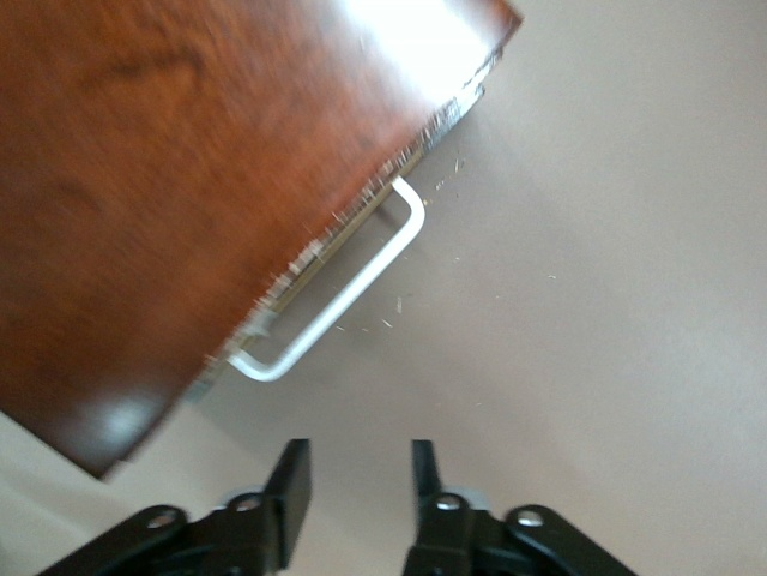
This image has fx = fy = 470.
From the fingertips, the distance to the white handle comes to 22.7 cm.
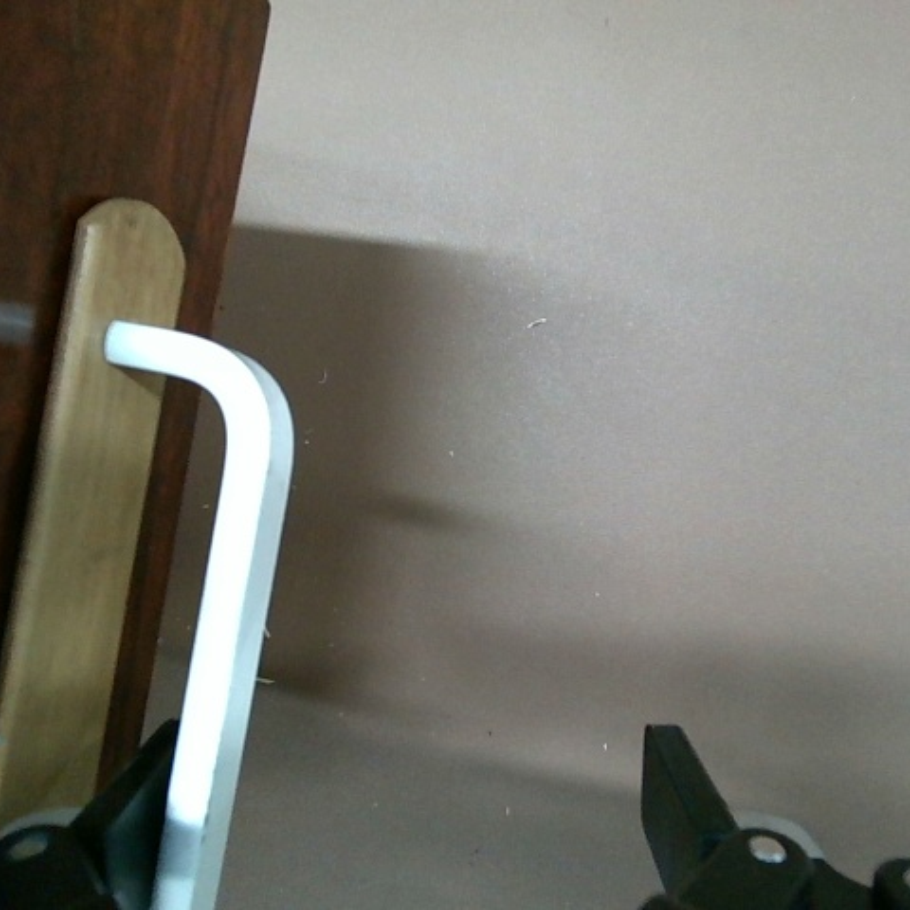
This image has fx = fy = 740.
From the fingertips, the distance to the white handle comes to 8.4 cm.
